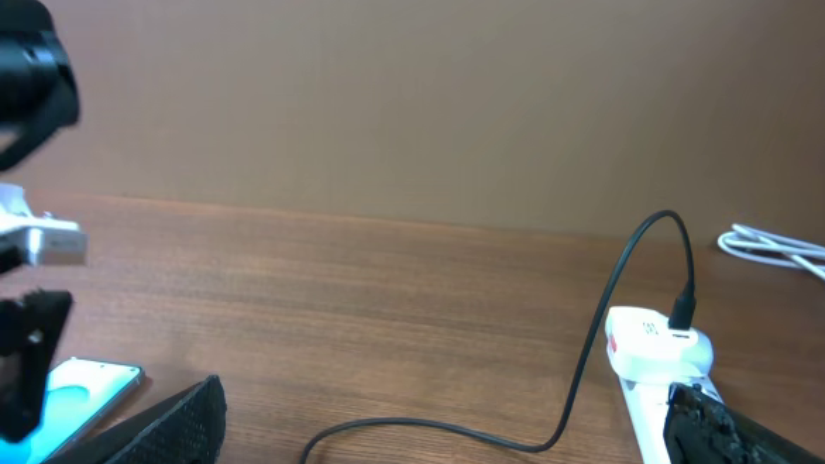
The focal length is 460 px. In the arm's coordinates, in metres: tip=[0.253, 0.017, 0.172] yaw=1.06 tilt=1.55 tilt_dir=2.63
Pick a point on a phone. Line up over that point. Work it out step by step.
Phone: at (89, 385)
Where the gripper would land: below the image
Gap right in the image ≈ -0.252 m
Gap up in the image ≈ 0.179 m
Image right, in the arm's axes = (cos(yaw), sin(yaw)) = (cos(1.06), sin(1.06)) = (0.489, 0.872)
Image up, in the arm's axes = (-sin(yaw), cos(yaw)) = (-0.872, 0.489)
Move = gap right × image right + gap up × image up = -0.252 × (0.489, 0.872) + 0.179 × (-0.872, 0.489) = (-0.279, -0.132) m
Goal = tip + move = (0.253, 0.017) + (-0.279, -0.132) = (-0.026, -0.115) m
Distance to move = √((-0.279)² + (-0.132)²) = 0.309 m
Lined up already (within 0.02 m)? 0.309 ≥ 0.02, so no
